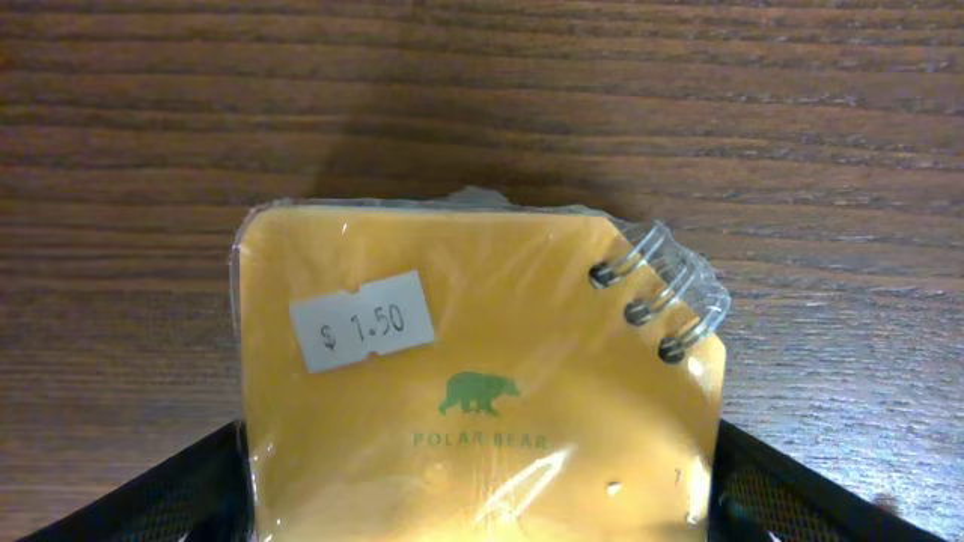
Which way, and how far, should the hand shift sideways to be centered on the yellow spiral notepad?
Answer: right by 1 millimetre
What vertical correction in the tool frame aligns the tool tip with the yellow spiral notepad?
Answer: up by 27 millimetres
